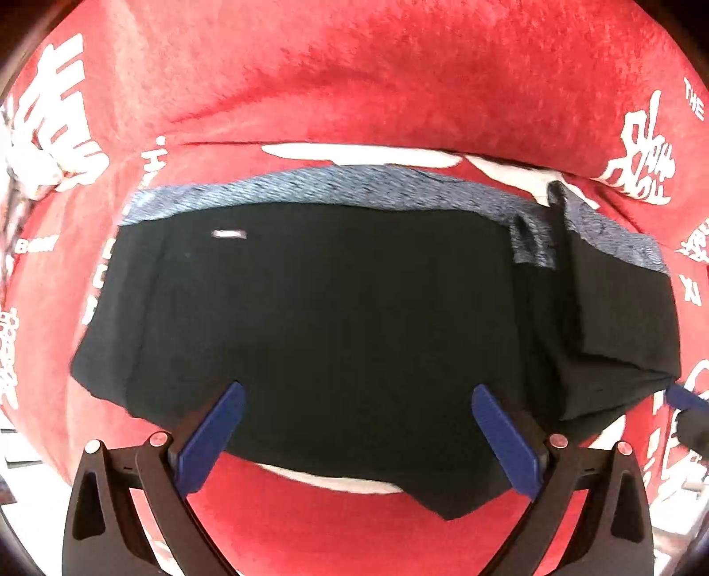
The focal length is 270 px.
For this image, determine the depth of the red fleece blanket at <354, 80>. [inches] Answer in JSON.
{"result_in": 6.8}
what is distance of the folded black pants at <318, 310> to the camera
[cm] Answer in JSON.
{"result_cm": 14.4}
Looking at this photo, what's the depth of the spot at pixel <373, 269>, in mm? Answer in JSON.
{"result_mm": 151}
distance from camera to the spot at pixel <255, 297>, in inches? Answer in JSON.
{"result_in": 5.8}
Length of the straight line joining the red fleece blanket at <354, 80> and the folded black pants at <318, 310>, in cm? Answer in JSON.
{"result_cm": 19.2}
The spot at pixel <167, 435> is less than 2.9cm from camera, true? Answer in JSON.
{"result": false}
